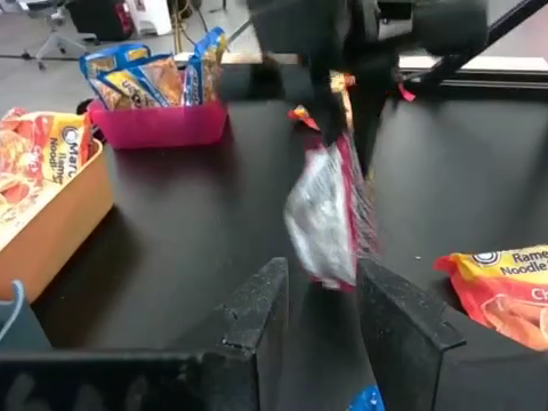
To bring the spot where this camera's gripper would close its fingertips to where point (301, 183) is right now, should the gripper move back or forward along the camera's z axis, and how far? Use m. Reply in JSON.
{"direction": "forward", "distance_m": 0.160}

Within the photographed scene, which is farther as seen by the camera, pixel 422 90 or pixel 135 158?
pixel 422 90

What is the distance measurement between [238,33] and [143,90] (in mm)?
3200

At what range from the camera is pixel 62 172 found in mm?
409

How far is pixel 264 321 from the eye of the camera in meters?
0.07

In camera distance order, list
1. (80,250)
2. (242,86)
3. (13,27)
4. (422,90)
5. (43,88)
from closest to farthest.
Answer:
1. (242,86)
2. (80,250)
3. (422,90)
4. (43,88)
5. (13,27)

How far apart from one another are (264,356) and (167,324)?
11.45 inches

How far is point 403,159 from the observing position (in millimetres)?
476

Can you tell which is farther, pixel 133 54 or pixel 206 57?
pixel 133 54

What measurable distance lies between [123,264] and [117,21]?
3.88m

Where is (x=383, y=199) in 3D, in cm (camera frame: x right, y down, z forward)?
(12.6, -0.7, 42.3)

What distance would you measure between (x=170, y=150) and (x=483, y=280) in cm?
43.4

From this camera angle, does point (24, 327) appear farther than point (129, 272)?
No

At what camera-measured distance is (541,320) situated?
0.26 metres

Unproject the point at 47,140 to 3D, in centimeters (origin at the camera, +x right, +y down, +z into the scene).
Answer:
(-24.5, -7.0, 40.7)

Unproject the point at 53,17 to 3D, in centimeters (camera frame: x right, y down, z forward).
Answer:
(-220.2, -187.4, 375.9)

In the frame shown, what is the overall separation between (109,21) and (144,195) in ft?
12.49

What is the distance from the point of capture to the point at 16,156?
1.372ft

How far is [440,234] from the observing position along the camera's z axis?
37.4 cm

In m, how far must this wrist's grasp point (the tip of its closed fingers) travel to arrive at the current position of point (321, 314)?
0.23

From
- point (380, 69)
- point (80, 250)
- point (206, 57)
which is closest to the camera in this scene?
point (380, 69)

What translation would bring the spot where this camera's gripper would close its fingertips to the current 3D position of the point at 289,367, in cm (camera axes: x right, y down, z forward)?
(-0.2, 10.7, 17.9)

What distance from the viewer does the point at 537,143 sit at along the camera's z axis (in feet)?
1.55

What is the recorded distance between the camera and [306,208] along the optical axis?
26.7 centimetres

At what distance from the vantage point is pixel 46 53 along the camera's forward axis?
3556 mm

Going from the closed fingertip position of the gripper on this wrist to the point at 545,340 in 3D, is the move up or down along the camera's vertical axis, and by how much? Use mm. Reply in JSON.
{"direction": "down", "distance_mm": 73}

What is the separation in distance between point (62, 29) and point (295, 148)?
4.28 meters
